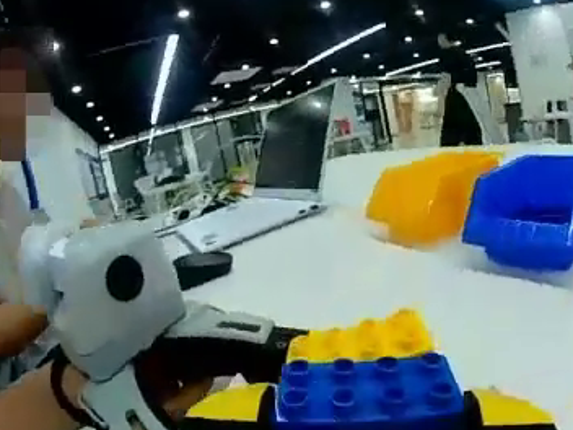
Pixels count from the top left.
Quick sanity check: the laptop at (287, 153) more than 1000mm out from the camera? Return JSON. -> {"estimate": false}
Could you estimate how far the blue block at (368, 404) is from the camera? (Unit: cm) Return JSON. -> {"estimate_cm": 9}
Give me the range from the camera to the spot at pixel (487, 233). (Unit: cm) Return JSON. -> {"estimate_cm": 27}
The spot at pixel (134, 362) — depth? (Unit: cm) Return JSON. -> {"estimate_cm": 16}
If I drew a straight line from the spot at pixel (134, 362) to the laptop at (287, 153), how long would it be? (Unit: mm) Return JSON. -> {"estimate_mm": 672}
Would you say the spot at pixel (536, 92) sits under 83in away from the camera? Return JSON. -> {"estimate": false}
